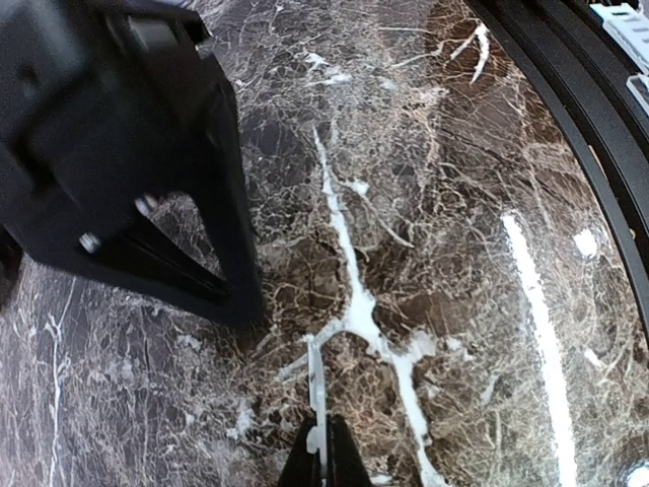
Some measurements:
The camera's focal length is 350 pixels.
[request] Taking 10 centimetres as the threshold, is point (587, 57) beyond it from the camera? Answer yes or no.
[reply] yes
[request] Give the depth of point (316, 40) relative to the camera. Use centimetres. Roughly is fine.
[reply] 21
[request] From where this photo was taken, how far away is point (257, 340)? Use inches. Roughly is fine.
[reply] 6
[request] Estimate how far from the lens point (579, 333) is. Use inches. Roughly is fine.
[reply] 4
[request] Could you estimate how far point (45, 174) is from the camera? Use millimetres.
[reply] 60
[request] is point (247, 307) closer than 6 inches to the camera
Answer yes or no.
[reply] yes
